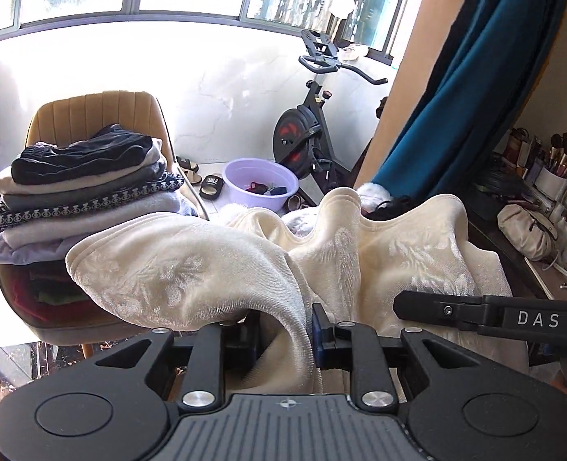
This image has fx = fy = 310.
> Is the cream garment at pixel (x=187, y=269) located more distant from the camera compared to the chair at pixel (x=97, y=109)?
No
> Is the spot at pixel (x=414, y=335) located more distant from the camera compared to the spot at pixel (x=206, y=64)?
No
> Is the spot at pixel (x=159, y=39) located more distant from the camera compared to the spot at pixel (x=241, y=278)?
Yes
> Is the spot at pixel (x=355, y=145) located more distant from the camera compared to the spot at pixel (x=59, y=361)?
Yes
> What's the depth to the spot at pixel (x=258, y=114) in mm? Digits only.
2077
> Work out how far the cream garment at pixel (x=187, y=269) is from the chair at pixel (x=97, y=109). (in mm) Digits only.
855
